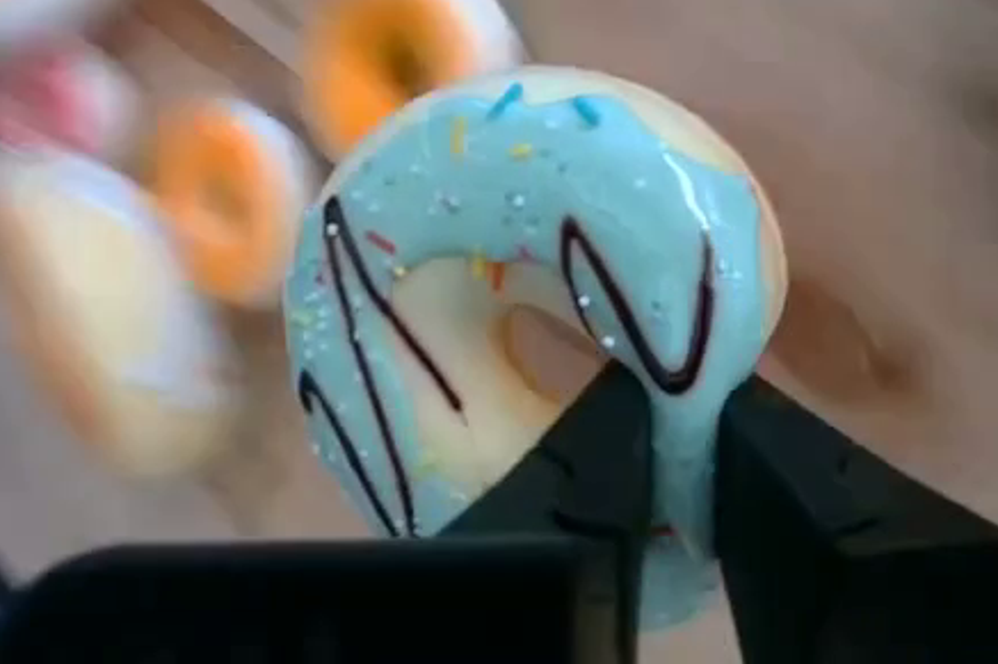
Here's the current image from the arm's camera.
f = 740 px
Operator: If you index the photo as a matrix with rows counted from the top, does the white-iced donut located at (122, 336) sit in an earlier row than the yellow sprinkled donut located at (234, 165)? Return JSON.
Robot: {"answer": "no"}
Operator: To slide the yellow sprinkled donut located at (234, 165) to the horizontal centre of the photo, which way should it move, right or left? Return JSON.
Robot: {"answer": "right"}
